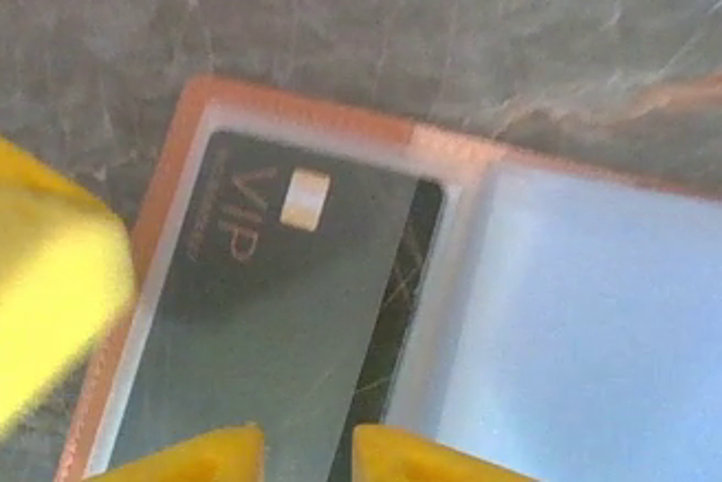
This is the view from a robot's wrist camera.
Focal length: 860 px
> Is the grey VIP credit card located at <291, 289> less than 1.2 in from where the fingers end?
No.
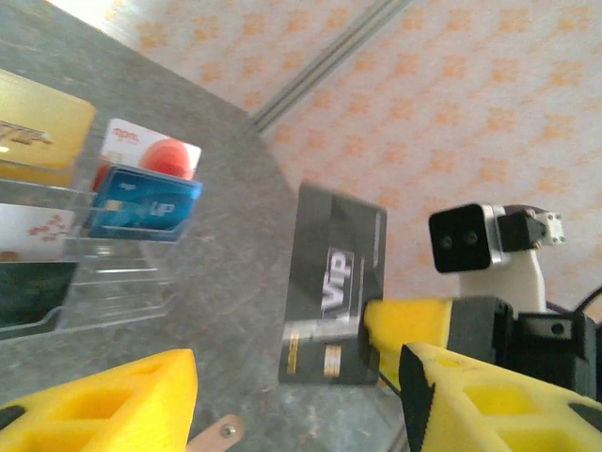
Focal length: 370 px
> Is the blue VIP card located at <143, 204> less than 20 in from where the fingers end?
Yes.
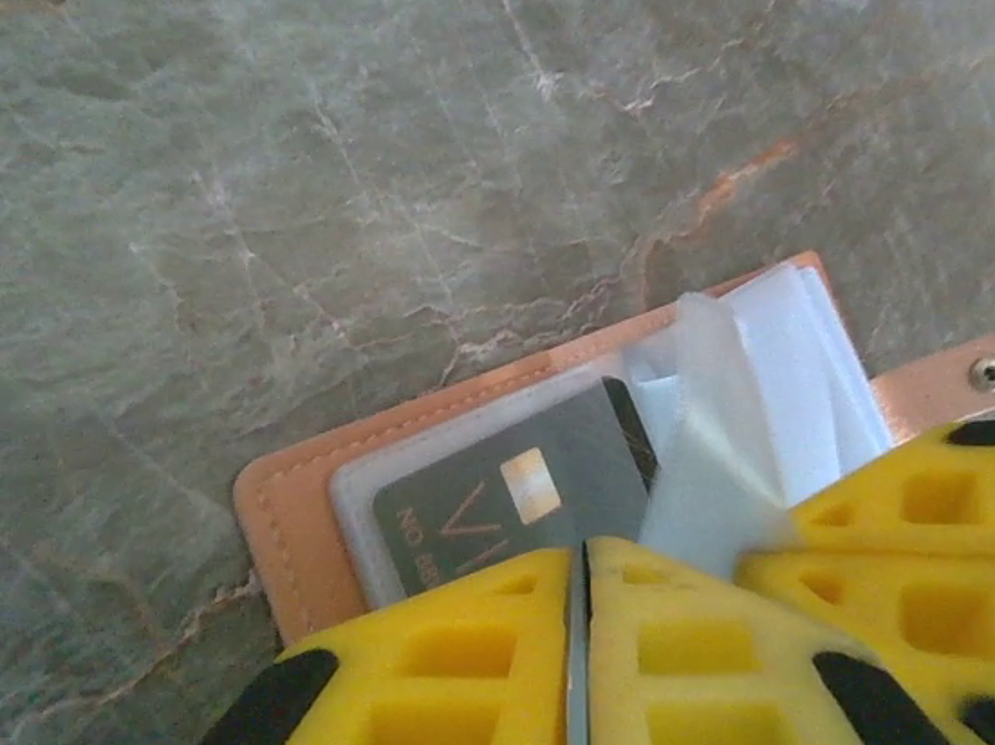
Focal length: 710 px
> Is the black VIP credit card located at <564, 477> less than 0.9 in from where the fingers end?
No.
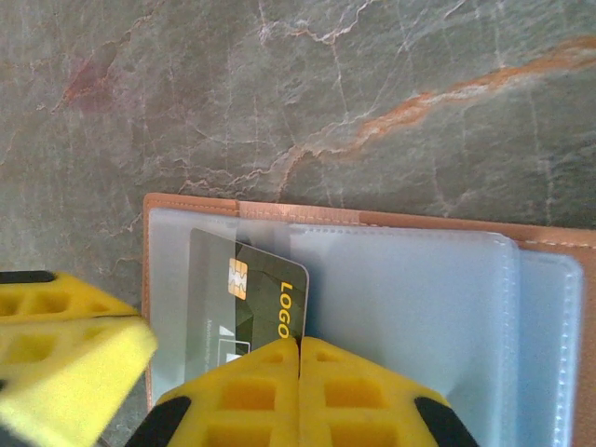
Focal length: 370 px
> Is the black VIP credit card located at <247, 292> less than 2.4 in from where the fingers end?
Yes.
